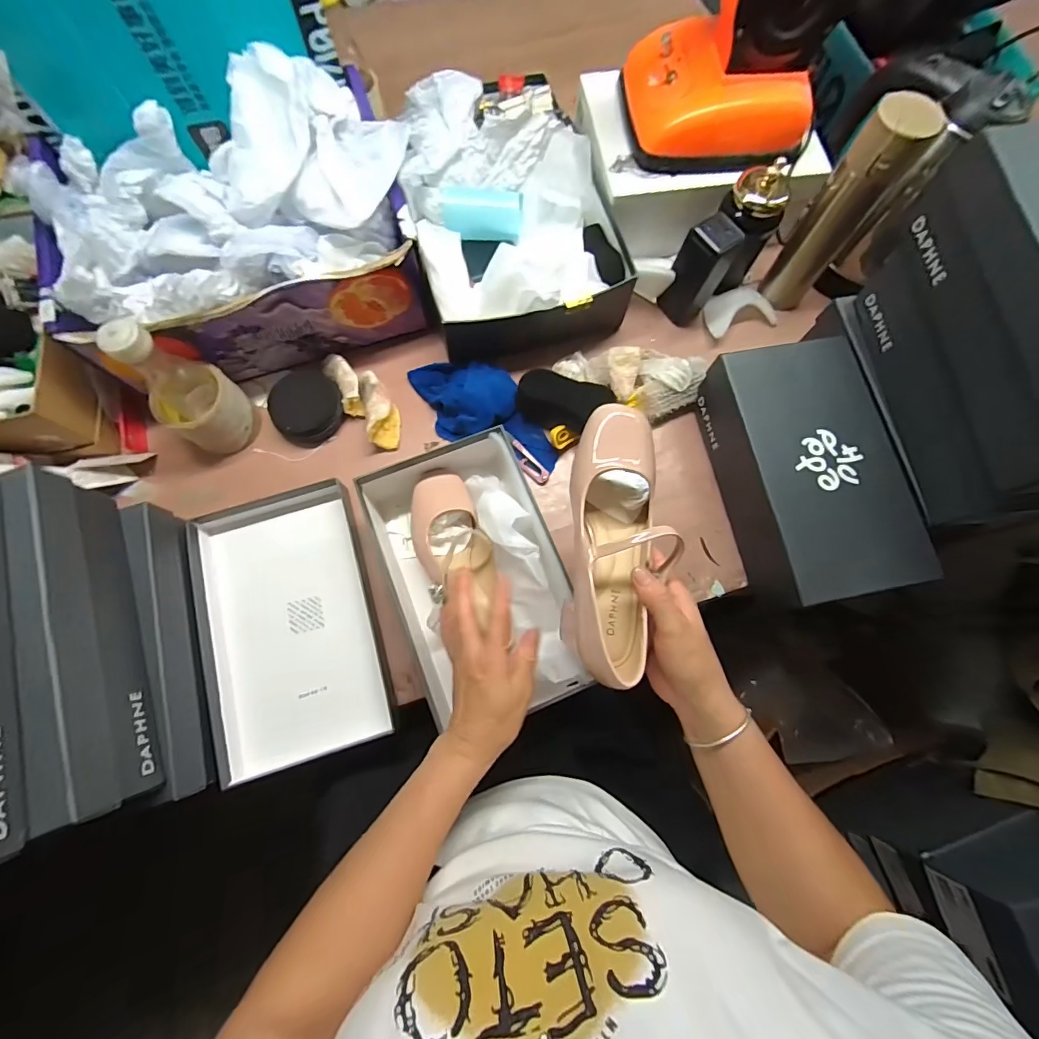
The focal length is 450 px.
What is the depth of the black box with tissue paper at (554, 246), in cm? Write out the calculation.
Endpoints: (453, 70), (543, 349)
Physical size ≈ 40.3 cm
Apparent size = √((543 − 453)² + (349 − 70)²) = 293 px
Distance = focal length × physical size / apparent size = 450 × 40.3 / 293 = 61.9 cm
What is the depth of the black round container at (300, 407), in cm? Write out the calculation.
Endpoints: (306, 367), (306, 448)
Physical size ≈ 10.8 cm
Apparent size = 448 − 367 = 81 px
Distance = focal length × physical size / apparent size = 450 × 10.8 / 81 = 60.0 cm
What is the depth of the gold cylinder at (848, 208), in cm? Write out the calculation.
Endpoints: (926, 97), (765, 300)
Physical size ≈ 32.1 cm
Apparent size = √((926 − 765)² + (300 − 97)²) = 259 px
Distance = focal length × physical size / apparent size = 450 × 32.1 / 259 = 55.8 cm
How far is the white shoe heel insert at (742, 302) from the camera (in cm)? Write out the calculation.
Endpoints: (703, 321), (770, 304)
Physical size ≈ 10.0 cm
Apparent size = √((770 − 703)² + (321 − 304)²) = 69 px
Distance = focal length × physical size / apparent size = 450 × 10.0 / 69 = 65.2 cm
